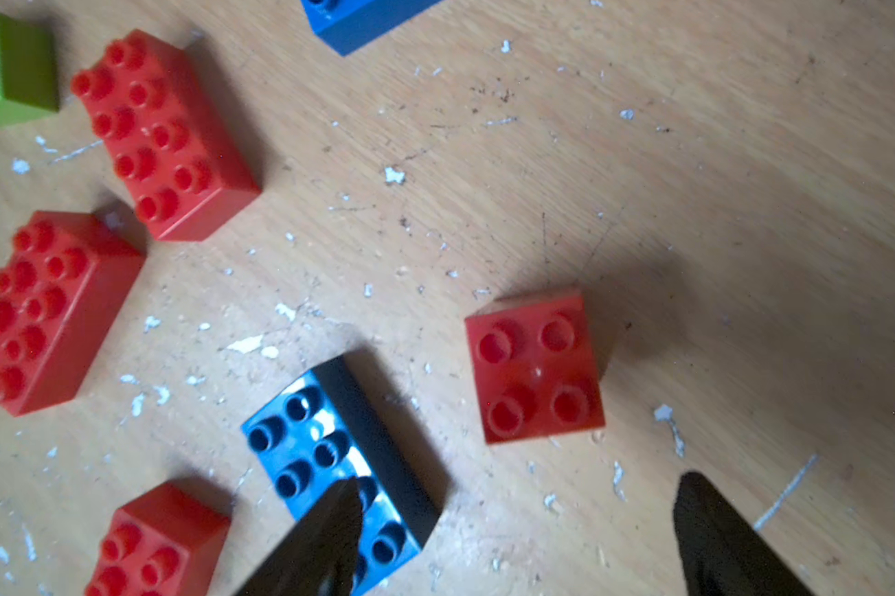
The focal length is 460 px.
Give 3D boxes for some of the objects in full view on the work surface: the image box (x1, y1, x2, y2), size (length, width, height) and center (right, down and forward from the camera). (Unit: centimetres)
- red toy brick: [71, 30, 260, 241]; [6.6, 3.5, 2.3]; [-9.6, -5.3, 17.0] cm

